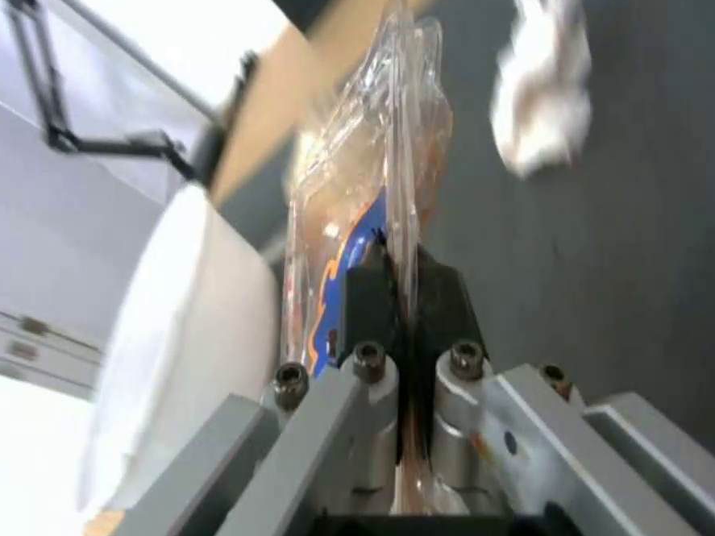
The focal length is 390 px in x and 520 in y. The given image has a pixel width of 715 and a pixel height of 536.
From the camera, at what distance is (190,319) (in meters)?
0.284

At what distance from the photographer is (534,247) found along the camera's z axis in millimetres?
198

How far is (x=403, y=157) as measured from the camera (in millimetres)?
123

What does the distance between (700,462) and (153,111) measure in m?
1.070

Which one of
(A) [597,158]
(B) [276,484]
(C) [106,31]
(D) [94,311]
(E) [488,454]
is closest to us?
(B) [276,484]

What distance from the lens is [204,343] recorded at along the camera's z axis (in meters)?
0.291

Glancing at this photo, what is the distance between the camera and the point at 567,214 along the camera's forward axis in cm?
19.0

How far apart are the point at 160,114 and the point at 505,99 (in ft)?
3.091

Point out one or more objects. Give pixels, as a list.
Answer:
- plastic bag [367, 186]

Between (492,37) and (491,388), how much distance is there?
23.9cm

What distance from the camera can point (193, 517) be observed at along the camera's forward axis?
6.1cm

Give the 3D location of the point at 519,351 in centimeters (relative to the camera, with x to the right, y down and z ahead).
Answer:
(7.8, 3.0, 18.7)

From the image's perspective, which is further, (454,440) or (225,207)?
(225,207)

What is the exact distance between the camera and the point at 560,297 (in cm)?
18.1

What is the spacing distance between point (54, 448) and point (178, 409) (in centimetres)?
80.5

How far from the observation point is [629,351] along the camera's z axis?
0.506ft

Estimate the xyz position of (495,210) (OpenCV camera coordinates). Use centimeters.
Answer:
(7.8, -2.4, 22.2)

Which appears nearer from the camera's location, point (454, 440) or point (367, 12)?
point (454, 440)
